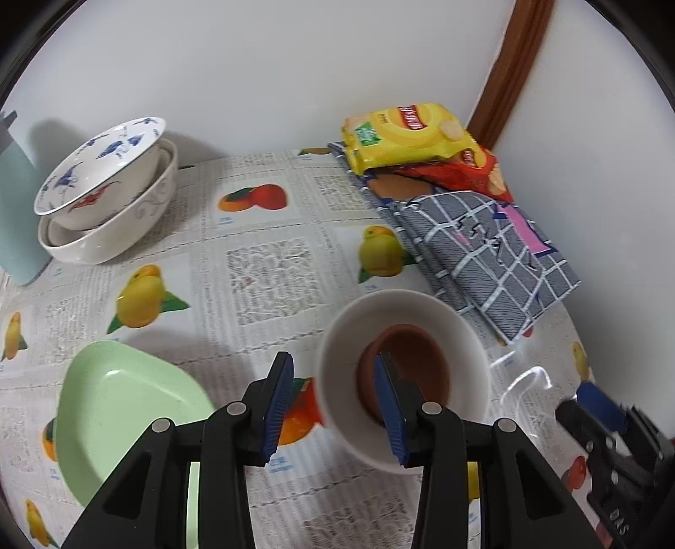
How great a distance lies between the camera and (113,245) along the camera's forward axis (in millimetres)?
174

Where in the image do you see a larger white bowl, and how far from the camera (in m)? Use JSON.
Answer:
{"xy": [127, 228], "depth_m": 0.174}

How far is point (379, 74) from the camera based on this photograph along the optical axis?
30.2 cm

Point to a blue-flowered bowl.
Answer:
[97, 173]

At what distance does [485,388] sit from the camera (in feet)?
0.482

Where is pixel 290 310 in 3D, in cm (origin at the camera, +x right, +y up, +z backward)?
(-3.6, -1.4, -21.7)

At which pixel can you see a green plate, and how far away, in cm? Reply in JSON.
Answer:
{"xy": [122, 406], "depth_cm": 13.3}

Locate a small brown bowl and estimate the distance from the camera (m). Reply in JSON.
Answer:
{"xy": [407, 363], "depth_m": 0.170}

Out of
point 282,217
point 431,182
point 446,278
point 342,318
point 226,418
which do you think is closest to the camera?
point 226,418

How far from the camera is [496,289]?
0.671ft

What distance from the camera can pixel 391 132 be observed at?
28.8 centimetres

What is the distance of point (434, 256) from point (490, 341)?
109 mm

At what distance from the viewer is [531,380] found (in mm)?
218

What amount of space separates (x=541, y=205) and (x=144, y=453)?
627 millimetres

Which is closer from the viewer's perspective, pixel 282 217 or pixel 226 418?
pixel 226 418

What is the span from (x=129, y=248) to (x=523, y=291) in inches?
17.75

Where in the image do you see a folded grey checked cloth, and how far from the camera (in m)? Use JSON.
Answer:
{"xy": [485, 254], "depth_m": 0.262}

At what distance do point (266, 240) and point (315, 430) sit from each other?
18.0cm

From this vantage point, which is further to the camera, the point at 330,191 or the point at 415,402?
the point at 330,191

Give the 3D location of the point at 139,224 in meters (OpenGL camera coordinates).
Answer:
(-0.181, 0.065, -0.186)

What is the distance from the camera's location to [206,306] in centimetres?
20.4

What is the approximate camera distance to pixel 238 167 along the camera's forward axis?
1.036 feet
